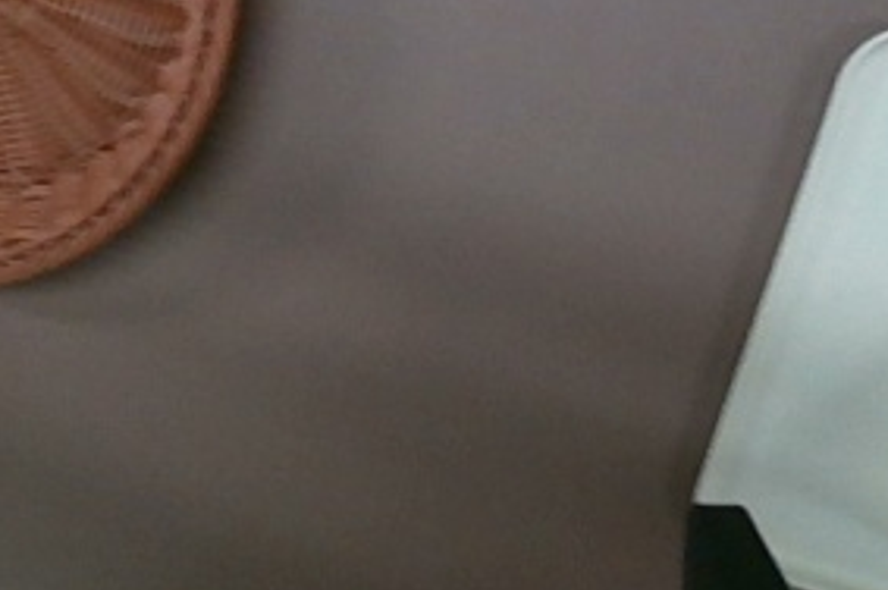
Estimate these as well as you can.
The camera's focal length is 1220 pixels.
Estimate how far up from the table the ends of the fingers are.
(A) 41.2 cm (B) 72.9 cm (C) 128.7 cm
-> A
